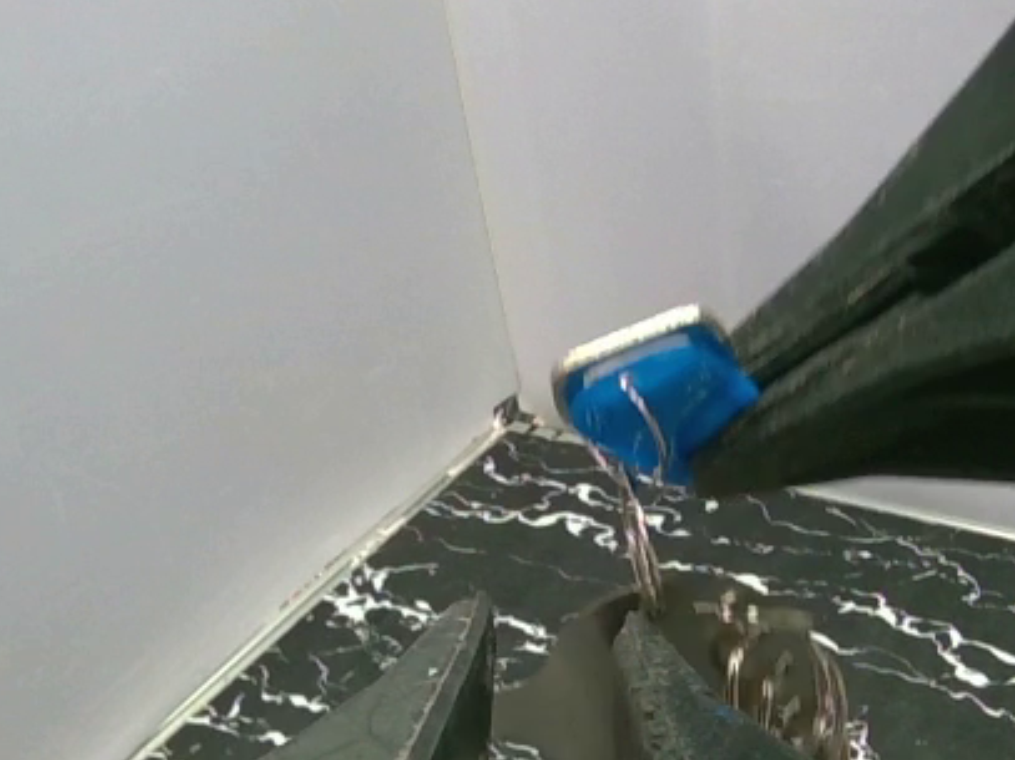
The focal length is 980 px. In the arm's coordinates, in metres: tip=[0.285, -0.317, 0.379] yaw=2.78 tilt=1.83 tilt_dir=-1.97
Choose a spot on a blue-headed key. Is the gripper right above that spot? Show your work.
Blue-headed key: pixel (664, 375)
Spot straight below the gripper: below the picture
Error right in the picture ≈ 0.022 m
Error up in the picture ≈ 0.005 m
Picture right, in the arm's axes = (cos(yaw), sin(yaw)) = (cos(2.78), sin(2.78)) = (-0.935, 0.354)
Picture up, in the arm's axes = (-sin(yaw), cos(yaw)) = (-0.354, -0.935)
Move = error right × picture right + error up × picture up = 0.022 × (-0.935, 0.354) + 0.005 × (-0.354, -0.935) = (-0.022, 0.003) m
New position = tip + move = (0.285, -0.317) + (-0.022, 0.003) = (0.263, -0.314) m
Distance to move = √((-0.022)² + 0.003²) = 0.022 m
Lined up (within 0.02 m)? 0.022 ≥ 0.02, so no
